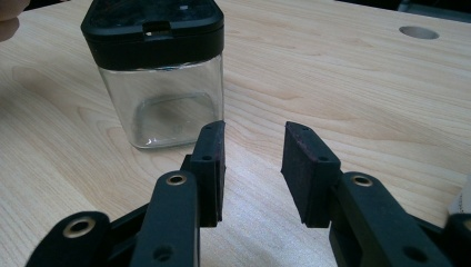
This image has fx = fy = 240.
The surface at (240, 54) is 0.000 meters above the table.
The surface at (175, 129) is 0.017 meters above the table.
